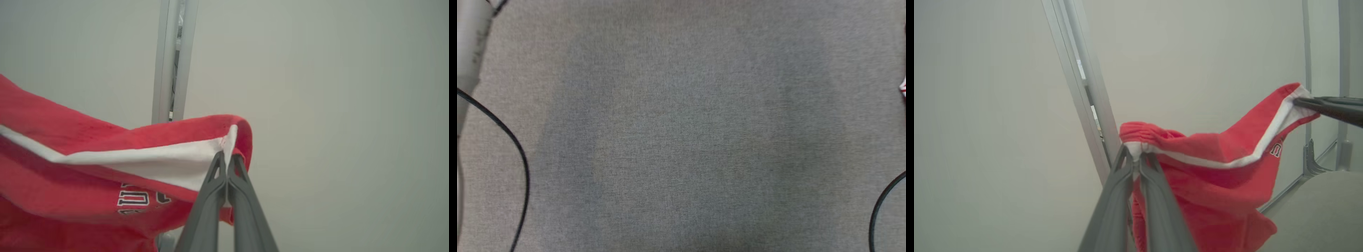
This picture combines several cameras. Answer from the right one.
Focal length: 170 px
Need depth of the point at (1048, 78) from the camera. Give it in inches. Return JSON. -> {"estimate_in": 13.3}
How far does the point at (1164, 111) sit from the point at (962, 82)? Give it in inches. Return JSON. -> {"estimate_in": 15.9}
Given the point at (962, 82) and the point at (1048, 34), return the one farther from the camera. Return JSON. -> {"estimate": "point at (1048, 34)"}
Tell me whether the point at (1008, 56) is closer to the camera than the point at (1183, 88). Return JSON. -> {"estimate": true}
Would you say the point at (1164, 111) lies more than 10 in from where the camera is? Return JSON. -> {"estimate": true}
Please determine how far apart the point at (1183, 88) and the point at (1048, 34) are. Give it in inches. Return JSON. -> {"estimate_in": 13.4}
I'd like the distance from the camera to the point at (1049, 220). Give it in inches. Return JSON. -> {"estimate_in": 13.9}
